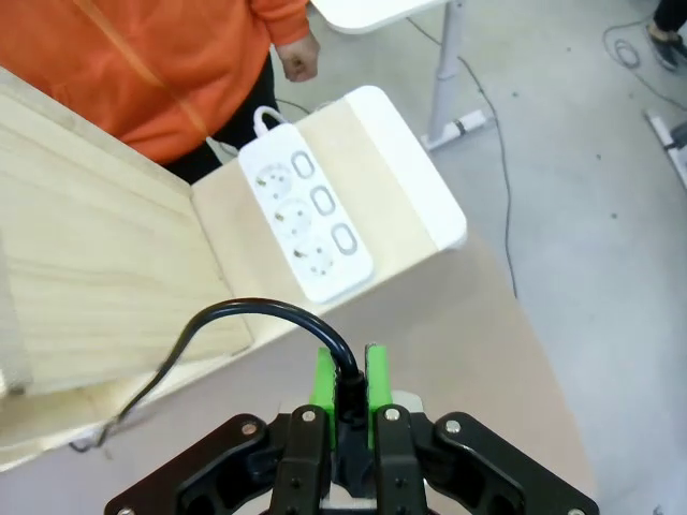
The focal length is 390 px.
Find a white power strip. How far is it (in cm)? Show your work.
Pixel: (310, 220)
Opposite edges: (270, 225), (331, 190)
Size in the image = √((331 − 270)² + (225 − 190)²) = 70 px
Physical size ≈ 6.7 cm
Distance = focal length × physical size ÷ size in the image = 390 × 6.7 ÷ 70 = 37.3 cm
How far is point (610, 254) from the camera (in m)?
1.248
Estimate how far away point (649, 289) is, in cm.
119.7
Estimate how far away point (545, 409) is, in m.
0.385
